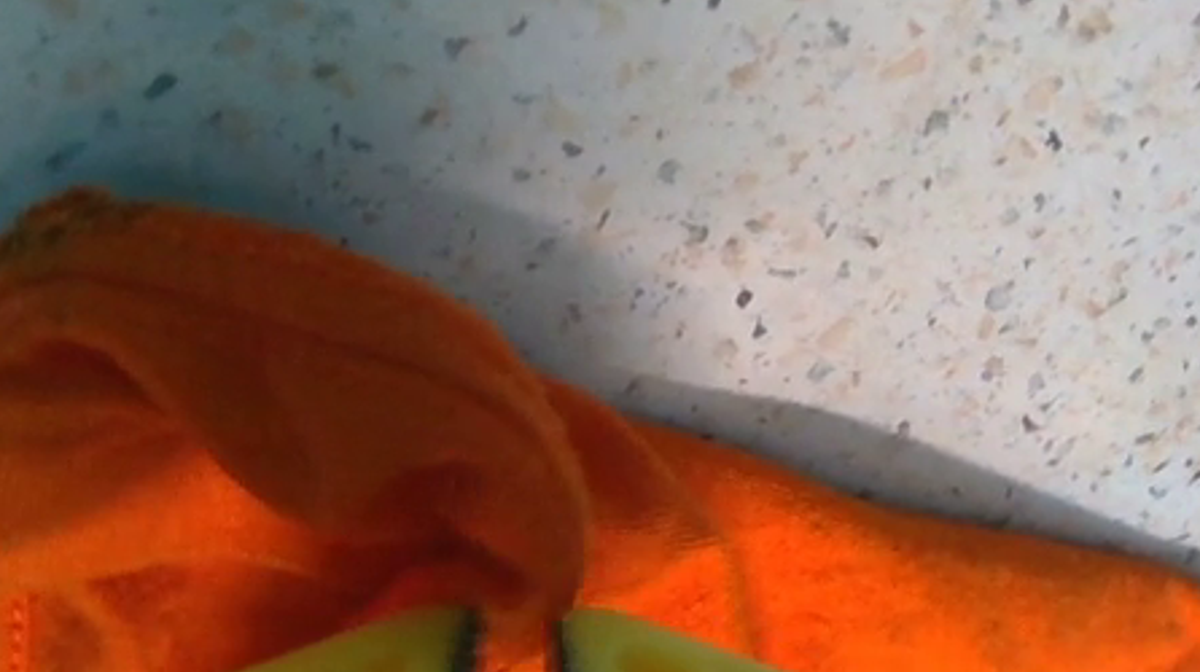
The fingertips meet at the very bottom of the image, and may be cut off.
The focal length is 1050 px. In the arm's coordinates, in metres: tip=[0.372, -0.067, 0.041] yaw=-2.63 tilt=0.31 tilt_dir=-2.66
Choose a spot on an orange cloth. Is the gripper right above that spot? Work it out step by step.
Orange cloth: pixel (227, 439)
Where the gripper would land: (484, 590)
Offset right in the picture: about -0.021 m
Offset up in the picture: about 0.019 m
Picture right, in the arm's axes = (cos(yaw), sin(yaw)) = (cos(-2.63), sin(-2.63)) = (-0.872, -0.490)
Picture up, in the arm's axes = (-sin(yaw), cos(yaw)) = (0.490, -0.872)
Move = offset right * picture right + offset up * picture up = -0.021 * (-0.872, -0.490) + 0.019 * (0.490, -0.872) = (0.028, -0.006) m
Target = tip + move = (0.372, -0.067) + (0.028, -0.006) = (0.400, -0.073) m
Distance to move = sqrt(0.028^2 + (-0.006)^2) = 0.029 m
Lined up (within 0.02 m)? 0.029 >= 0.02, so no
